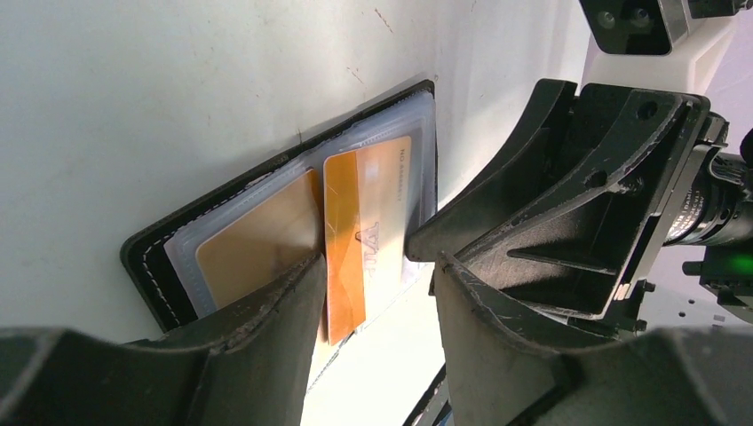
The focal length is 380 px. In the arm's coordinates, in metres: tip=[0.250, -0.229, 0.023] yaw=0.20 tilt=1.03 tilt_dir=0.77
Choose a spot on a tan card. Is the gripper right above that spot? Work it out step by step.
Tan card: pixel (257, 244)
Where the gripper would land: (344, 249)
Error right in the image ≈ -0.040 m
Error up in the image ≈ 0.019 m
Image right, in the arm's axes = (cos(yaw), sin(yaw)) = (cos(0.20), sin(0.20)) = (0.980, 0.199)
Image up, in the arm's axes = (-sin(yaw), cos(yaw)) = (-0.199, 0.980)
Move = error right × image right + error up × image up = -0.040 × (0.980, 0.199) + 0.019 × (-0.199, 0.980) = (-0.043, 0.011) m
New position = tip + move = (0.250, -0.229) + (-0.043, 0.011) = (0.207, -0.218) m
Distance to move = √((-0.043)² + 0.011²) = 0.044 m
Lined up (within 0.02 m)? 0.044 ≥ 0.02, so no
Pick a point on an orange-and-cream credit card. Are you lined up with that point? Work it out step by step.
Orange-and-cream credit card: pixel (368, 213)
Where the gripper would land: (344, 249)
Error right in the image ≈ 0.015 m
Error up in the image ≈ 0.011 m
Image right, in the arm's axes = (cos(yaw), sin(yaw)) = (cos(0.20), sin(0.20)) = (0.980, 0.199)
Image up, in the arm's axes = (-sin(yaw), cos(yaw)) = (-0.199, 0.980)
Move = error right × image right + error up × image up = 0.015 × (0.980, 0.199) + 0.011 × (-0.199, 0.980) = (0.013, 0.014) m
New position = tip + move = (0.250, -0.229) + (0.013, 0.014) = (0.263, -0.215) m
Distance to move = √(0.013² + 0.014²) = 0.019 m
Lined up (within 0.02 m)? 0.019 < 0.02, so yes
